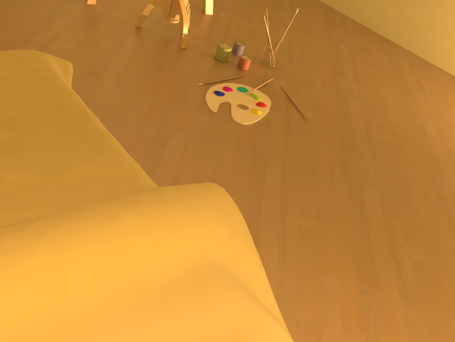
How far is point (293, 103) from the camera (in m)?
2.597
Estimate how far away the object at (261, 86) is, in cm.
266.8
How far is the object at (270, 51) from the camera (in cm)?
288.4
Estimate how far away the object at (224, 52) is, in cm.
283.0
